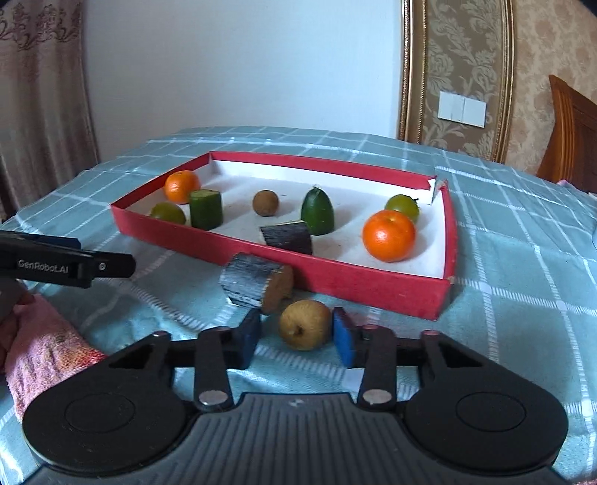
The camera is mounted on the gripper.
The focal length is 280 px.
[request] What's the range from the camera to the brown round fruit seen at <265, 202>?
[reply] Around 26.7 cm.
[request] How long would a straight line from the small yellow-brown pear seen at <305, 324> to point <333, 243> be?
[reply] Around 12.3 cm.
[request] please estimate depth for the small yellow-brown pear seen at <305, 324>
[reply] Around 12.7 cm.
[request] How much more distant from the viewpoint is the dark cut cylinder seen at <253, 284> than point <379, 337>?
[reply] Around 7.1 cm.
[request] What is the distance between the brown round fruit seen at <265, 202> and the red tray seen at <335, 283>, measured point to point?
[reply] Around 12.7 cm.
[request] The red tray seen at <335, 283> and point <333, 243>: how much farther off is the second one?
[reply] Around 6.7 cm.
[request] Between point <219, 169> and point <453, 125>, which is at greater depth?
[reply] Point <453, 125>.
